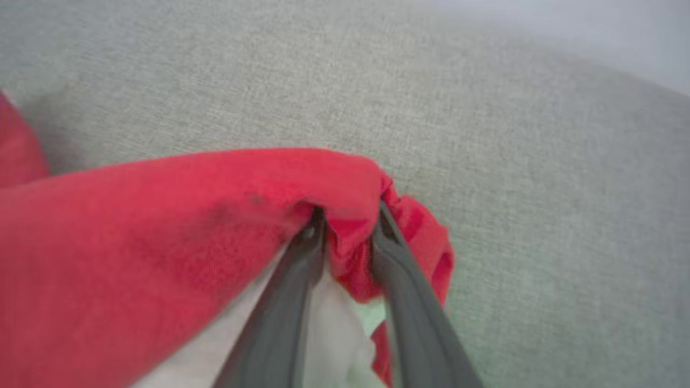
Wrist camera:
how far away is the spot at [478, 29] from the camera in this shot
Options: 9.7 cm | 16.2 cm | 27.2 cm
16.2 cm
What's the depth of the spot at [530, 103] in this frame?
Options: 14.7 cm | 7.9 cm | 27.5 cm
14.7 cm
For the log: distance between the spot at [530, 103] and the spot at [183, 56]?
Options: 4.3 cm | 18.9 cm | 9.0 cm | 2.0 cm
18.9 cm
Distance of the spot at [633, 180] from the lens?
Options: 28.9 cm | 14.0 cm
14.0 cm
